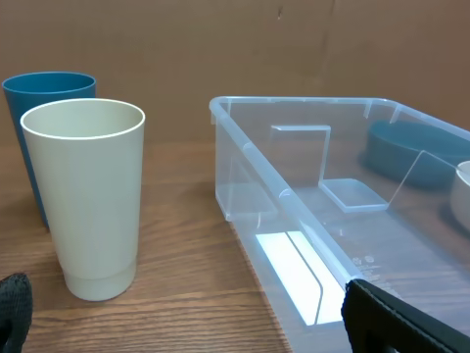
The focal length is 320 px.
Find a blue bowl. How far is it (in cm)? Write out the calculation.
Pixel: (399, 138)
Opposite edges: (367, 139), (455, 165)
Apparent span = √((455 − 367)² + (165 − 139)²) = 92 px
True span ≈ 12.3 cm
Depth = focal length × true span / apparent span = 320 × 12.3 / 92 = 42.8 cm
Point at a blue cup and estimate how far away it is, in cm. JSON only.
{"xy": [59, 82], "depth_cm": 34.8}
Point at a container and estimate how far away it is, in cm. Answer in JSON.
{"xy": [333, 200], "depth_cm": 46.1}
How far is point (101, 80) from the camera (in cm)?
54.6
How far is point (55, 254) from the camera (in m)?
0.344
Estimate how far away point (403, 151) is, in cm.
42.6
